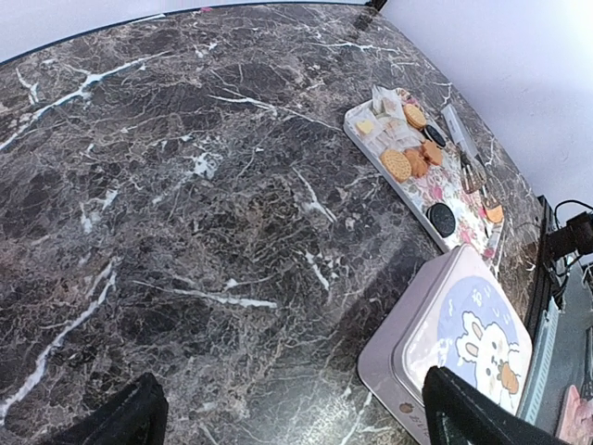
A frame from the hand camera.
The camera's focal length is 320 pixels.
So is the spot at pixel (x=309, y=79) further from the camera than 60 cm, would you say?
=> No.
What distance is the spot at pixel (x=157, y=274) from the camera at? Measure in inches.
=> Roughly 8.9 in from the viewpoint.
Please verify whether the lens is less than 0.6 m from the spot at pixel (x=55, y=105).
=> Yes.
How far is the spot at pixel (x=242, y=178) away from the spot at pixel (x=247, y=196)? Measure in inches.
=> I'd say 0.8 in.
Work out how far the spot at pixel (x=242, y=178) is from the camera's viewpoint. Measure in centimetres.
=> Maybe 29.6 cm.
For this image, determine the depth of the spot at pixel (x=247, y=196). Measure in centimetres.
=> The depth is 29.1 cm.
